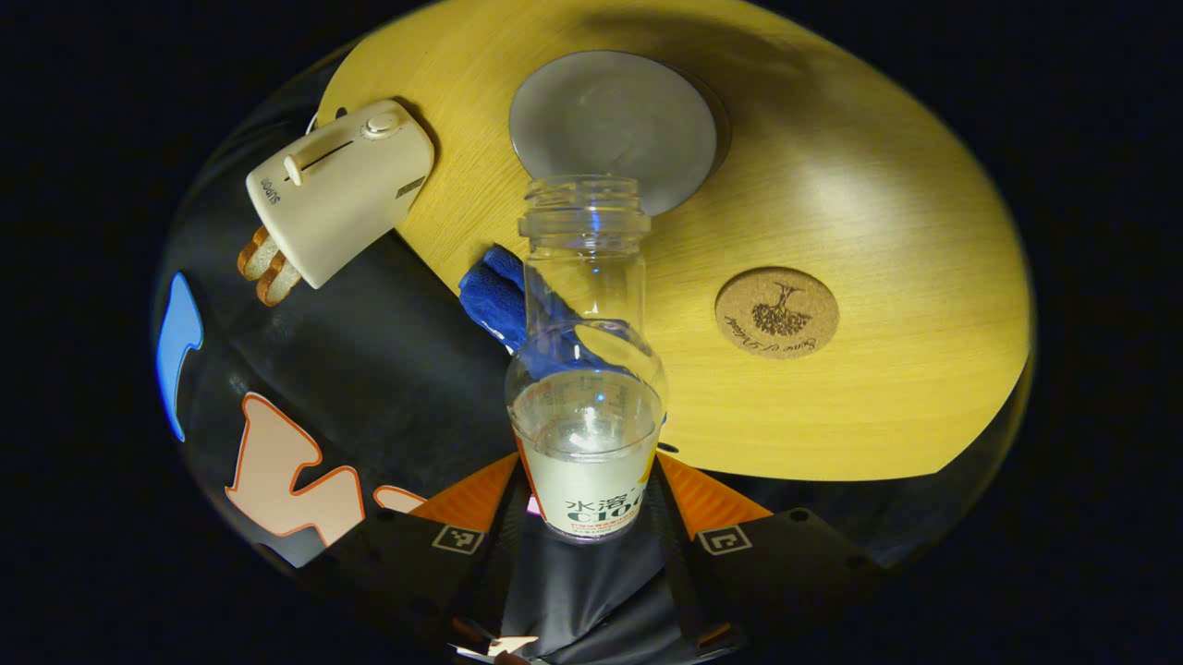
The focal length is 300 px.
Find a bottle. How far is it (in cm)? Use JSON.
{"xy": [585, 377], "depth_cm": 8.7}
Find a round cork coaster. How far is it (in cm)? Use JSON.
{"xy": [774, 303], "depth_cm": 16.9}
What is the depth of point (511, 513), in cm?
9.3
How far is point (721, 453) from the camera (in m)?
0.43
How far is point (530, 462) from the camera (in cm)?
10.1
